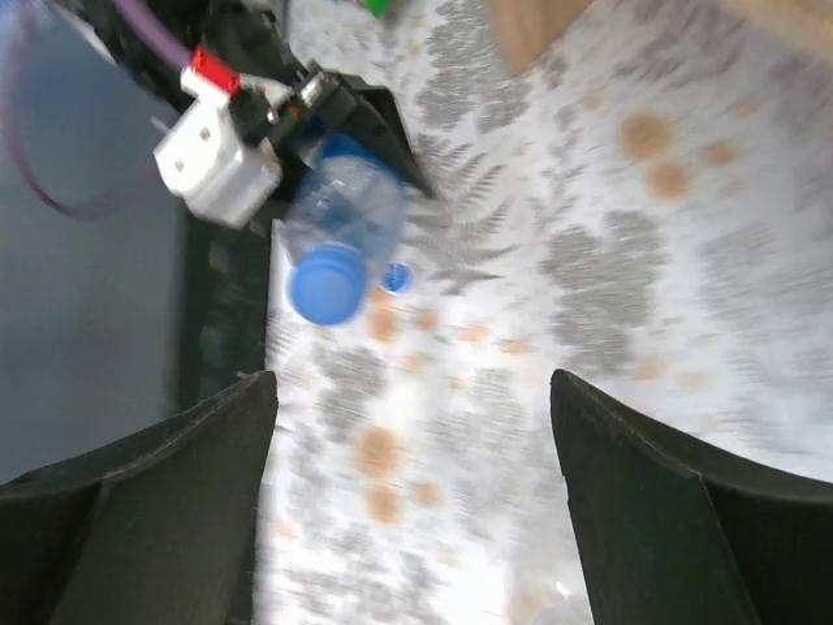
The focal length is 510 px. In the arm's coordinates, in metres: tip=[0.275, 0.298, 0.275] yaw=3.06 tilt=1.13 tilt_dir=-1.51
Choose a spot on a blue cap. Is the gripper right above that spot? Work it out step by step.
Blue cap: at (328, 285)
Where the gripper would land: (514, 419)
Error right in the picture ≈ -0.051 m
Error up in the picture ≈ 0.047 m
Picture right, in the arm's axes = (cos(yaw), sin(yaw)) = (cos(3.06), sin(3.06)) = (-0.997, 0.082)
Picture up, in the arm's axes = (-sin(yaw), cos(yaw)) = (-0.082, -0.997)
Move = error right × picture right + error up × picture up = -0.051 × (-0.997, 0.082) + 0.047 × (-0.082, -0.997) = (0.047, -0.051) m
Target = tip + move = (0.275, 0.298) + (0.047, -0.051) = (0.322, 0.247) m
Distance to move = √(0.047² + (-0.051)²) = 0.069 m
Lined up (within 0.02 m)? 0.069 ≥ 0.02, so no
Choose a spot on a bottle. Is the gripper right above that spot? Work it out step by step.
Bottle: at (345, 218)
Where the gripper would land: (514, 419)
Error right in the picture ≈ -0.073 m
Error up in the picture ≈ 0.106 m
Picture right, in the arm's axes = (cos(yaw), sin(yaw)) = (cos(3.06), sin(3.06)) = (-0.997, 0.082)
Picture up, in the arm's axes = (-sin(yaw), cos(yaw)) = (-0.082, -0.997)
Move = error right × picture right + error up × picture up = -0.073 × (-0.997, 0.082) + 0.106 × (-0.082, -0.997) = (0.064, -0.112) m
Target = tip + move = (0.275, 0.298) + (0.064, -0.112) = (0.339, 0.186) m
Distance to move = √(0.064² + (-0.112)²) = 0.129 m
Lined up (within 0.02 m)? 0.129 ≥ 0.02, so no
